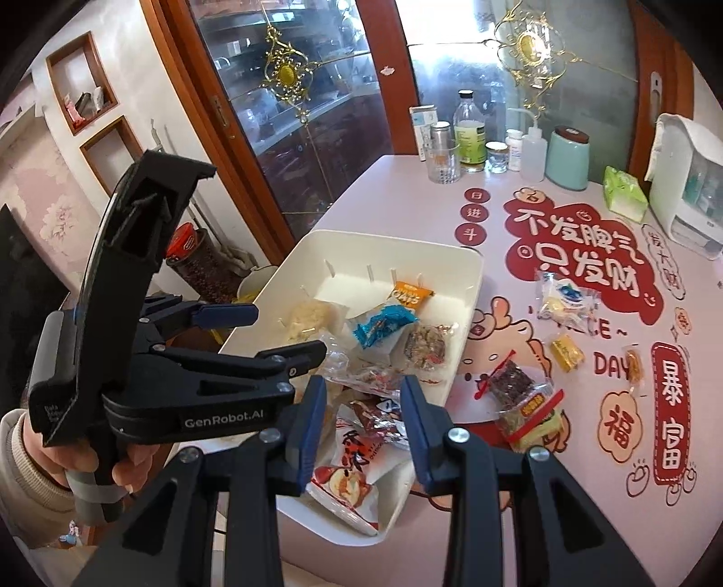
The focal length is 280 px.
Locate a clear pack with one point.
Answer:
(567, 299)

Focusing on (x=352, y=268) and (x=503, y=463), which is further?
(x=352, y=268)

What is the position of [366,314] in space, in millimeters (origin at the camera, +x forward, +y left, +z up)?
(329, -4, -5)

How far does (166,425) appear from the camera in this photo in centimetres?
7.3

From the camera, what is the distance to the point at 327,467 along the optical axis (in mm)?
219

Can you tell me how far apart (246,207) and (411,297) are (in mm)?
1035

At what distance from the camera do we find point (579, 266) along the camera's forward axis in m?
0.333

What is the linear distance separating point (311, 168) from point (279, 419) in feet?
3.262

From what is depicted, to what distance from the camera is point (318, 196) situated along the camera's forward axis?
3.288ft

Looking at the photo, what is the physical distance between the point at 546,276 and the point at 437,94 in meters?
0.530

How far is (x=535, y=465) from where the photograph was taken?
59mm

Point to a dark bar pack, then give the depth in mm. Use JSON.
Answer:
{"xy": [527, 401], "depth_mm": 233}

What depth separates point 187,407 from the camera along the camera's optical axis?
0.079 metres

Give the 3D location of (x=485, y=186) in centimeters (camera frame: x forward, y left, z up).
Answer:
(50.4, -26.1, 26.5)

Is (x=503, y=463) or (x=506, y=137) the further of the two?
(x=506, y=137)

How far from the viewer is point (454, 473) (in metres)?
0.067

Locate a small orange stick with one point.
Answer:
(634,361)

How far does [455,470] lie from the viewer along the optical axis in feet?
0.225

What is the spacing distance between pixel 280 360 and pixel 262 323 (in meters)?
0.212

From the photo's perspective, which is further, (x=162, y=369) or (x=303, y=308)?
(x=303, y=308)
